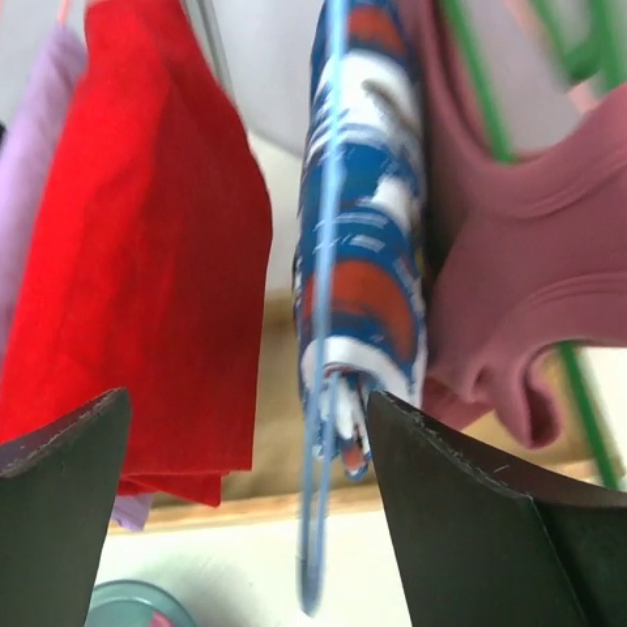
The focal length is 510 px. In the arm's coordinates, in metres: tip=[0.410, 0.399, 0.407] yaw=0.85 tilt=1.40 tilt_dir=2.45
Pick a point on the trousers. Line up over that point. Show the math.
Trousers: at (367, 196)
Going straight down, the gripper lands at: (274, 436)
Error right in the picture ~ 0.050 m
Error up in the picture ~ 0.119 m
Picture right, in the arm's axes = (cos(yaw), sin(yaw)) = (cos(0.85), sin(0.85)) = (0.660, 0.751)
Picture up, in the arm's axes = (-sin(yaw), cos(yaw)) = (-0.751, 0.660)
Move = error right * picture right + error up * picture up = 0.050 * (0.660, 0.751) + 0.119 * (-0.751, 0.660) = (-0.056, 0.116) m
Goal = tip + move = (0.410, 0.399) + (-0.056, 0.116) = (0.354, 0.515) m
Distance to move = sqrt((-0.056)**2 + 0.116**2) = 0.129 m
Lined up before moving (within 0.02 m)? 0.129 >= 0.02, so no
